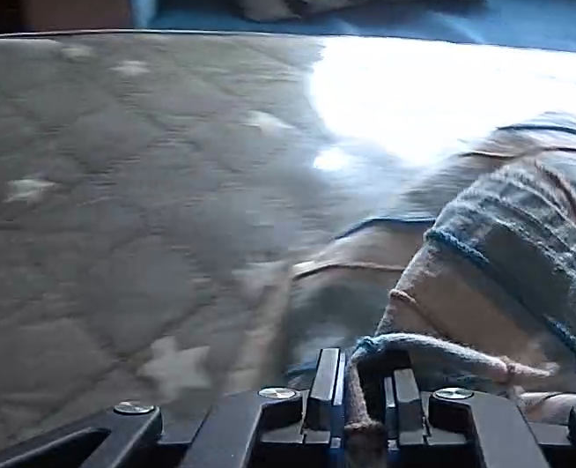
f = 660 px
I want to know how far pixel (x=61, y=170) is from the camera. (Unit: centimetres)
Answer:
Maybe 33.6cm.
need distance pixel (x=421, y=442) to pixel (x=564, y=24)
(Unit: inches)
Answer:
About 59.2in.
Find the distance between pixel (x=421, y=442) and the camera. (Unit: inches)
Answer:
About 3.9in from the camera.
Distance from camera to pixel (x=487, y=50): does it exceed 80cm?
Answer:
no
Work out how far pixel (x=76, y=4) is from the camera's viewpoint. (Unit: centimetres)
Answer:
Around 104.3cm.
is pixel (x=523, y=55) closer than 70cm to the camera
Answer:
yes
